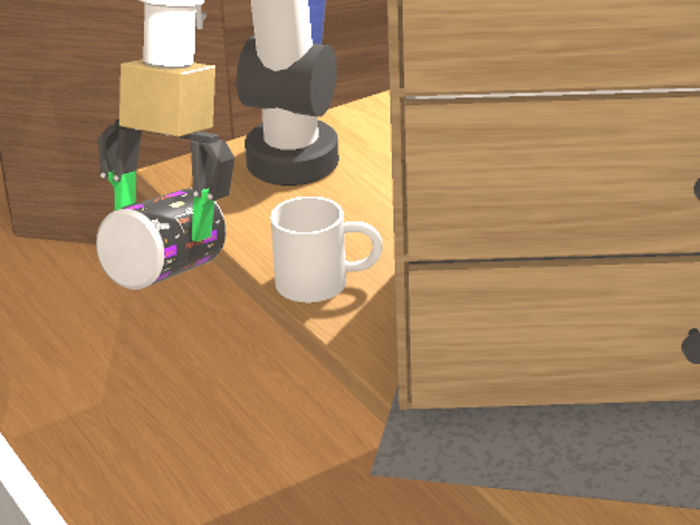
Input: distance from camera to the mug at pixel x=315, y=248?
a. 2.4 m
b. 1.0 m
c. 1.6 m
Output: c. 1.6 m
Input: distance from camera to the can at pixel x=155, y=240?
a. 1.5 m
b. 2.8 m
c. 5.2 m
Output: a. 1.5 m
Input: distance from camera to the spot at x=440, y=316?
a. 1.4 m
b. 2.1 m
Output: a. 1.4 m
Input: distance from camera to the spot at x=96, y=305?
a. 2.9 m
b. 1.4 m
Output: a. 2.9 m
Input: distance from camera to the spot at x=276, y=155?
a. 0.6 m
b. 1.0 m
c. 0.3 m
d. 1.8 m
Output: d. 1.8 m
